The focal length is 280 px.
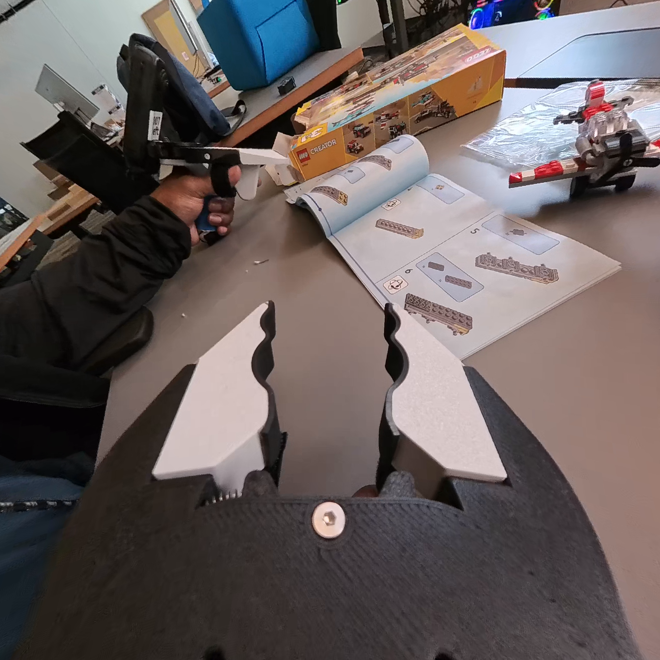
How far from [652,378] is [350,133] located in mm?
381

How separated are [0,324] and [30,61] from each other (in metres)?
6.86

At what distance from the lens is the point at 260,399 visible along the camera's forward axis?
7.9 cm

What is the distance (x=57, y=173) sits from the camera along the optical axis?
4949 millimetres

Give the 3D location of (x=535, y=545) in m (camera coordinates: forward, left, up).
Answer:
(0.052, -0.038, -0.040)

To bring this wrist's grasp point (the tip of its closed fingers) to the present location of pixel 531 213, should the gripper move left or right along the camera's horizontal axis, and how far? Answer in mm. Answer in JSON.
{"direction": "right", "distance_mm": 157}

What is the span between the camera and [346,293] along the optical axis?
0.24 meters

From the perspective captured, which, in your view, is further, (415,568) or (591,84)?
(591,84)

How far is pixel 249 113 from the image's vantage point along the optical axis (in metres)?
0.92

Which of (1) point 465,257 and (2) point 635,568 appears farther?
(1) point 465,257

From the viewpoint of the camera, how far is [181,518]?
0.176ft

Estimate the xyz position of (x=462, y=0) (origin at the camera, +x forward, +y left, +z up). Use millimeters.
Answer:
(2001, -958, 2381)

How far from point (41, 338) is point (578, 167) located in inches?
21.11

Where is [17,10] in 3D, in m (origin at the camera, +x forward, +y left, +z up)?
(3.861, 4.364, 4.450)

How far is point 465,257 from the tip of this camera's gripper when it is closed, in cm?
13.0

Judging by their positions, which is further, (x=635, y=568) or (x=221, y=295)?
(x=221, y=295)

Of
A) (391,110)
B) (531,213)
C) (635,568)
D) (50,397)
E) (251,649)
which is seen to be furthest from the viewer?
(391,110)

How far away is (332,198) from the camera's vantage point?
10.94 inches

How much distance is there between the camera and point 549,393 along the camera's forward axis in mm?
142

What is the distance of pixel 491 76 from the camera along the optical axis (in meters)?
0.31

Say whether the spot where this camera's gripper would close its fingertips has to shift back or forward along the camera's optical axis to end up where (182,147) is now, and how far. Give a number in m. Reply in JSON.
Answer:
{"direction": "forward", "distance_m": 0.163}

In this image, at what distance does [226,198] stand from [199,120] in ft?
1.93

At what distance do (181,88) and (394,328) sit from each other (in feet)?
3.19

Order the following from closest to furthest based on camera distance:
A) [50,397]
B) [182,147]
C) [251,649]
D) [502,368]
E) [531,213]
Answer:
[251,649] → [502,368] → [531,213] → [50,397] → [182,147]

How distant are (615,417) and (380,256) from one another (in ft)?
0.60

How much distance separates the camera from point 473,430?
72 mm

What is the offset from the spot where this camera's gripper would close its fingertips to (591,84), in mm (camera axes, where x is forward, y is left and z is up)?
(66, -209, 180)
